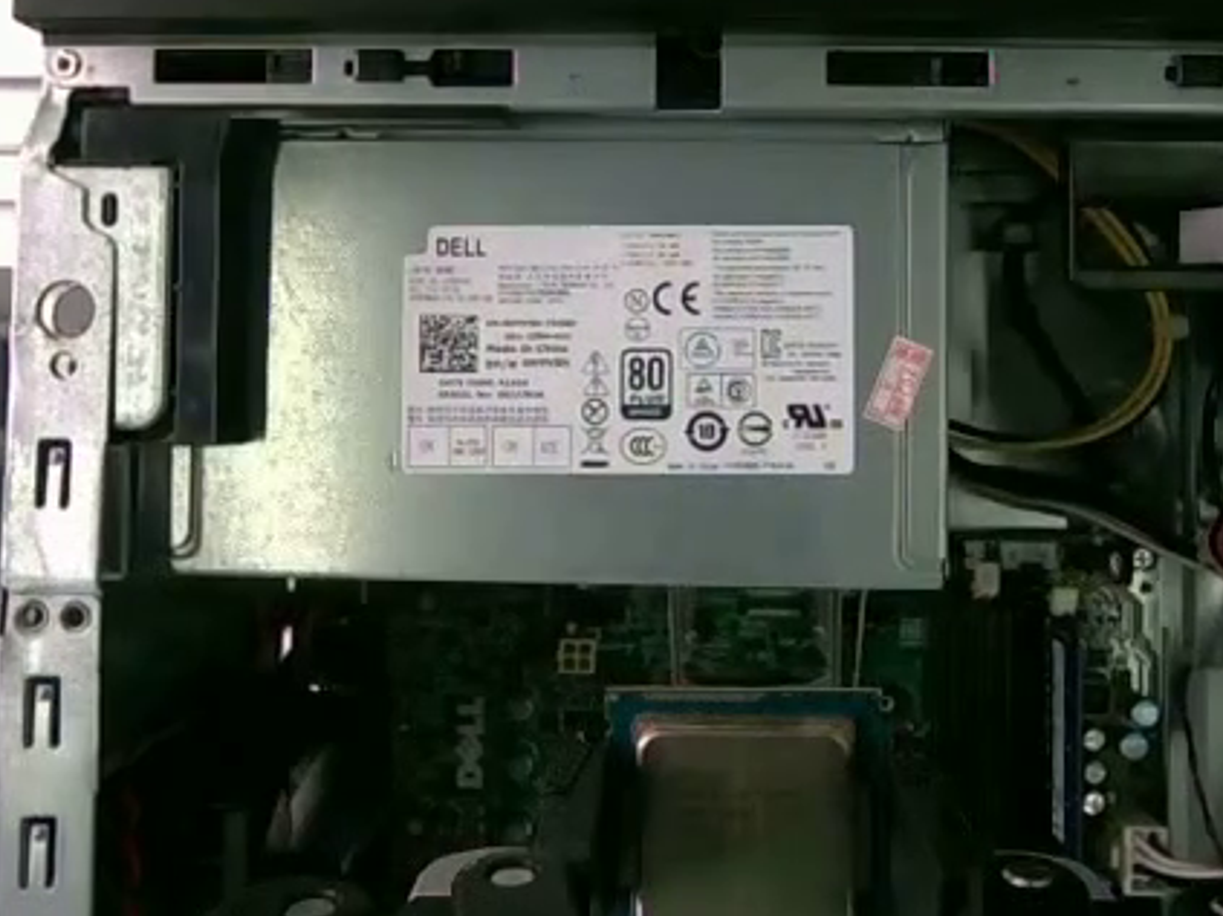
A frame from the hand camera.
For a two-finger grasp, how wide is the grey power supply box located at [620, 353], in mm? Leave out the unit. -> 78
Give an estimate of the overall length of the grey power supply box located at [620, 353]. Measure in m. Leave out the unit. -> 0.116
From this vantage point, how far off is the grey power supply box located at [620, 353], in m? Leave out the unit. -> 0.196
